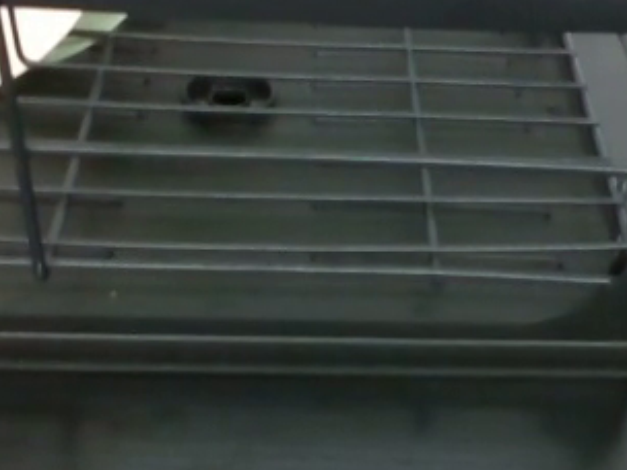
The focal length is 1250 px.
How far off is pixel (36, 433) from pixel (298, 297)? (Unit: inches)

4.0 in

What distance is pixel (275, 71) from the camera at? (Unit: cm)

58.8 cm

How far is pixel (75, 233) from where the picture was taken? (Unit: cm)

46.3 cm

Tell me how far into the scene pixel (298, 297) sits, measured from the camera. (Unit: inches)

17.3 in

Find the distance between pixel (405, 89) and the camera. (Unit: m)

0.580 m

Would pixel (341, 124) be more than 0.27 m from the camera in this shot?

yes

